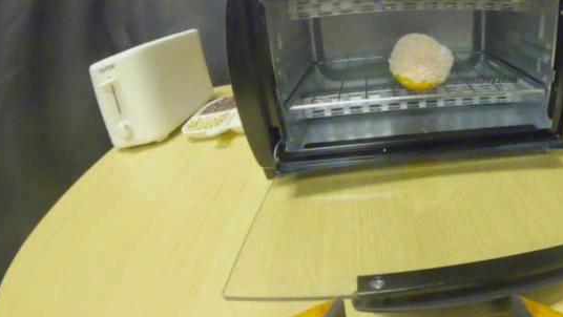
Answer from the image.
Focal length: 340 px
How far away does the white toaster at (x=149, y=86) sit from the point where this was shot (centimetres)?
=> Depth: 49.4 cm.
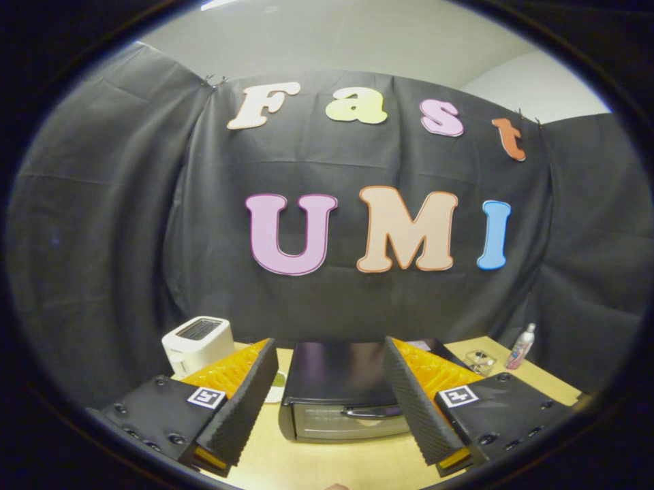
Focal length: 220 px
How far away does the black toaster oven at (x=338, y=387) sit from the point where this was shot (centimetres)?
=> Depth: 27.9 cm.
